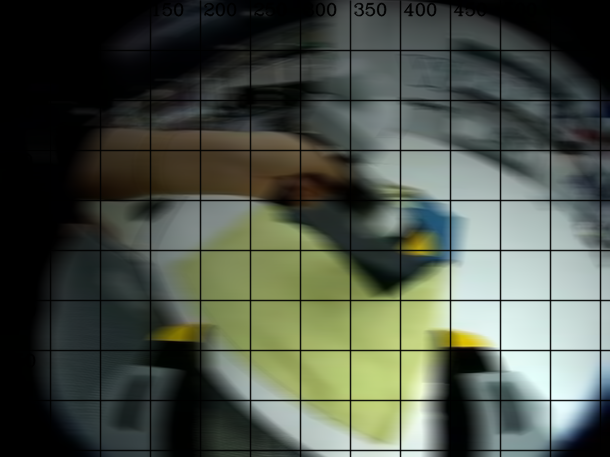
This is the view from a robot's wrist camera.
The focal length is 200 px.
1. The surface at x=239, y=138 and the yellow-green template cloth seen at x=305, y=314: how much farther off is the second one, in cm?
8.9 centimeters
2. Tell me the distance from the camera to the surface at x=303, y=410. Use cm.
13.3 centimeters
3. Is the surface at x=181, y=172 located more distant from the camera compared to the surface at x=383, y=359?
no
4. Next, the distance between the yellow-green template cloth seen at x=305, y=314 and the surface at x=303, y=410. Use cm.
10.8 centimeters
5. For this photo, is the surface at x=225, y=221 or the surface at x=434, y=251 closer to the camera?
the surface at x=434, y=251
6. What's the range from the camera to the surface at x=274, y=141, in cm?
12.5 centimeters
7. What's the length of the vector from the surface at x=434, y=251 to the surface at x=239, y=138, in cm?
28.5 centimeters
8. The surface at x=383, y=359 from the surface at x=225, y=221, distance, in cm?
34.2 centimeters
